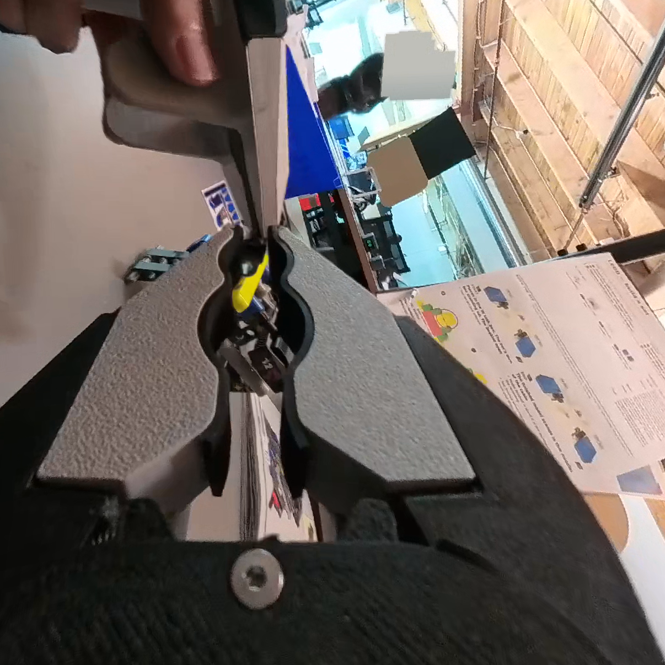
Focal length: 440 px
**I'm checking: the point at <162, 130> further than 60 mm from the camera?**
yep

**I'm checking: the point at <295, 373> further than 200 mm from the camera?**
nope

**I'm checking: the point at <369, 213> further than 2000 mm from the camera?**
yep

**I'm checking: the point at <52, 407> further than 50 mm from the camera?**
yep

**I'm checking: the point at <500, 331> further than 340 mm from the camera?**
yep

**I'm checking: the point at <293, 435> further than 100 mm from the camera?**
nope

